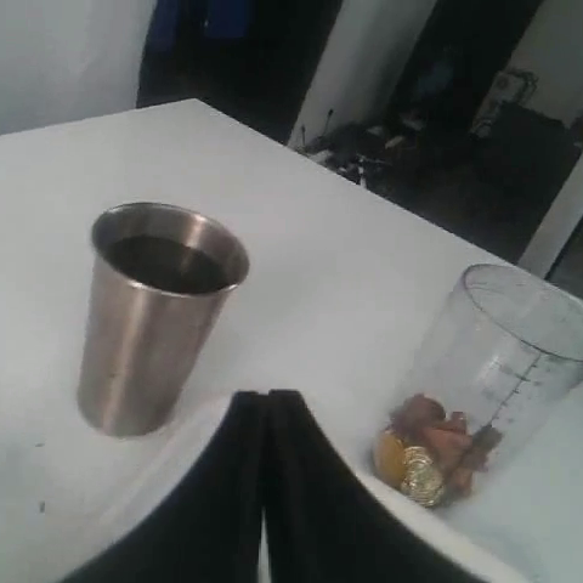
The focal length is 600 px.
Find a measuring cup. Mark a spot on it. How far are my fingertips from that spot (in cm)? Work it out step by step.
Where the fingertips would meet: at (265, 424), depth ≈ 12.0 cm
Measuring cup: at (510, 343), depth ≈ 32.1 cm
Forward = object depth − fingertip depth = 32.1 − 12.0 = 20.1 cm
Right of the fingertips ≈ 13.4 cm
Down from the fingertips ≈ 1.0 cm
Distance = √(forward² + right² + down²) = √(20.1² + 13.4² + 1.0²) = 24.2 cm
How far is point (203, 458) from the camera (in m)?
0.09
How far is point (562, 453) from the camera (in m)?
0.48
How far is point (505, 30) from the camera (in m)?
3.25
